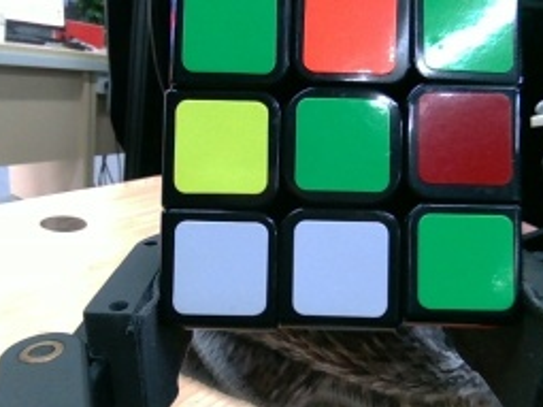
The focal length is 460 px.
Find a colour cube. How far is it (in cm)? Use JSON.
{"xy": [341, 158], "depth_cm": 7.3}
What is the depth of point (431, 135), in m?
0.074
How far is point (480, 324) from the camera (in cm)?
7.5
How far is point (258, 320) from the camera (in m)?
0.074
